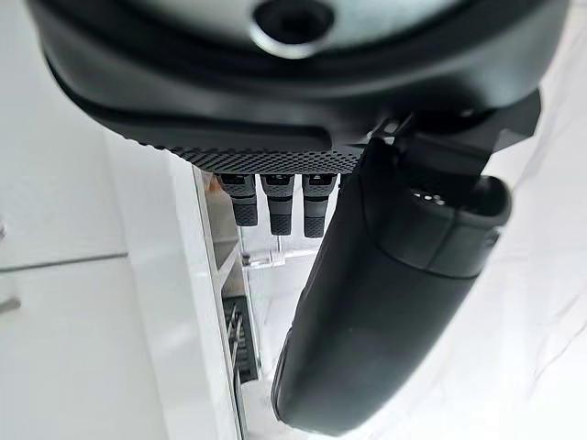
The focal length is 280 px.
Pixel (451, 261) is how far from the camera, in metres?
0.060 m

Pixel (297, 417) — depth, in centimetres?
8.4 cm

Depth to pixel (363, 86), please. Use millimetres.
52 mm

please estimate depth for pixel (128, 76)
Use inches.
2.1 in

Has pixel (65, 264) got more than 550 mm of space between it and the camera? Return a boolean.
false

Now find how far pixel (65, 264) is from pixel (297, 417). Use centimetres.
23.7 cm

